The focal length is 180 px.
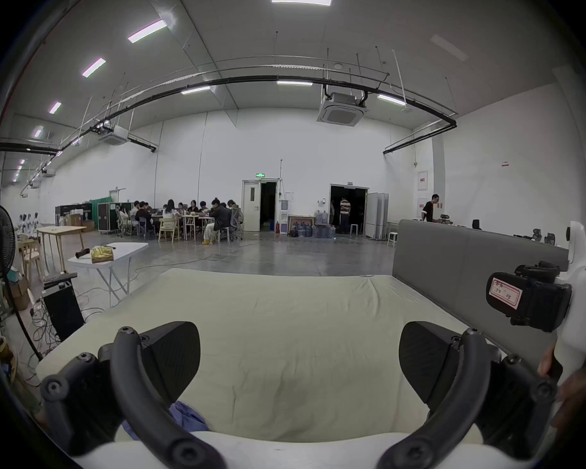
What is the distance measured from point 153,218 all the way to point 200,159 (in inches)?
129.80

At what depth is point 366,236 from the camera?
7196mm

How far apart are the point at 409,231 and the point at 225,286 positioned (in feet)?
4.707

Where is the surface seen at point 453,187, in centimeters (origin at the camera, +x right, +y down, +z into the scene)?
(642.7, -188.5, 525.1)

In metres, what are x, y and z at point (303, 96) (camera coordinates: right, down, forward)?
(0.360, -5.145, 5.553)

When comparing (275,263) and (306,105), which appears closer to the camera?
(275,263)

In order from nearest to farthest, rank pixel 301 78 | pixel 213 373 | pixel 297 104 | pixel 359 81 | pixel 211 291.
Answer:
pixel 213 373 → pixel 211 291 → pixel 301 78 → pixel 359 81 → pixel 297 104

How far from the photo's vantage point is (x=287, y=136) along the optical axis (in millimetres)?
6638

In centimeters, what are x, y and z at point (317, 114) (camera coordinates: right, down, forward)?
(99.7, -500.7, 649.9)

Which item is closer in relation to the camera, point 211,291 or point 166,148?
point 211,291

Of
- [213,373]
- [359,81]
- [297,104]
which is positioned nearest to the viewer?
[213,373]

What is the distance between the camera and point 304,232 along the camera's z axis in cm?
653.9

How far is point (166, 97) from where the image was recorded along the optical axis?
14.806ft

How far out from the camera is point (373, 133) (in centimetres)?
665.8

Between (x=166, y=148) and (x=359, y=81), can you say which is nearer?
(x=359, y=81)

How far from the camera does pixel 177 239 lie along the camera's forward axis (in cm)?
493.5

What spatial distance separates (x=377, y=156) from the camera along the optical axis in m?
6.833

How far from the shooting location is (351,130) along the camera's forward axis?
21.784 feet

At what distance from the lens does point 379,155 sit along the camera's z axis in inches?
268.77

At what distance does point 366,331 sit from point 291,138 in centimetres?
733.7

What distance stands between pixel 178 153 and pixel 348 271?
8098mm

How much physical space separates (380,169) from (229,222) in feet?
20.962

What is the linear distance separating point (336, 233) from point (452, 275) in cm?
671.5
